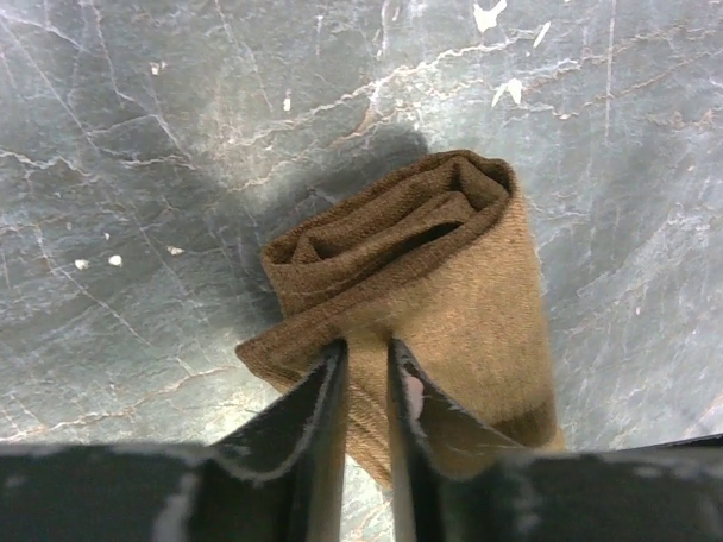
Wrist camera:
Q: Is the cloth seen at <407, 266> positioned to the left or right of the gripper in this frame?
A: My answer: right.
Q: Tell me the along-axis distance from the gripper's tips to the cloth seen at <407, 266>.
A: 1.0 cm ahead.
